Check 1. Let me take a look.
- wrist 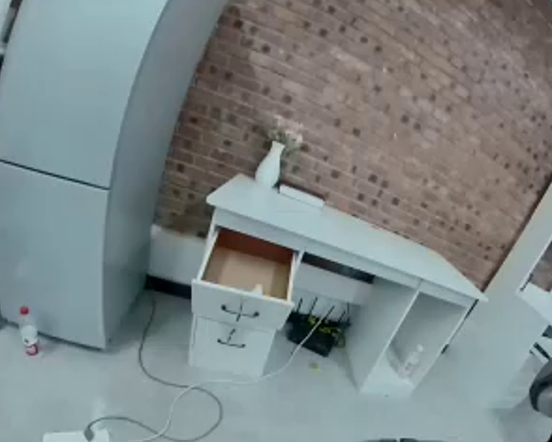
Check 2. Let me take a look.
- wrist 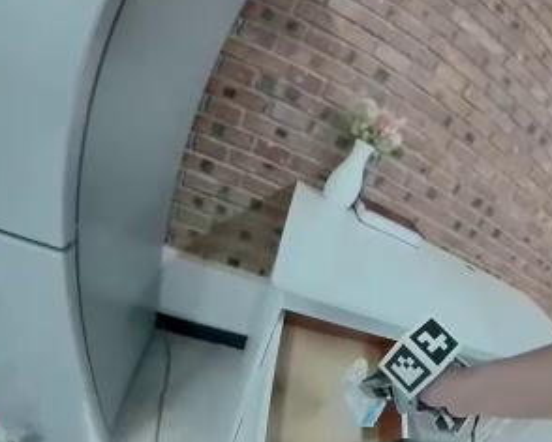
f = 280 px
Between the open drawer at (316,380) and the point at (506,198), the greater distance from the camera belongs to the point at (506,198).
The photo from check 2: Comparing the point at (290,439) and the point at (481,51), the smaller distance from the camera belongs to the point at (290,439).
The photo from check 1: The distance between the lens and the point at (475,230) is 1.7 m.
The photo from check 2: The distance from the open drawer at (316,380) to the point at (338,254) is 0.3 m.
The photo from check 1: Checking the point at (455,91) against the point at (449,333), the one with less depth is the point at (449,333).
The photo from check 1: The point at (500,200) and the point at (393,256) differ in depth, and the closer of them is the point at (393,256).
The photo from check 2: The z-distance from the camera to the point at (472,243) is 1.1 m.
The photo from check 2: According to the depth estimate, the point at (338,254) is 0.6 m from the camera.
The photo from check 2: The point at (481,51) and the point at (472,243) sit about 0.8 m from each other.
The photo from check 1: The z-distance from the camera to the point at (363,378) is 1.4 m.
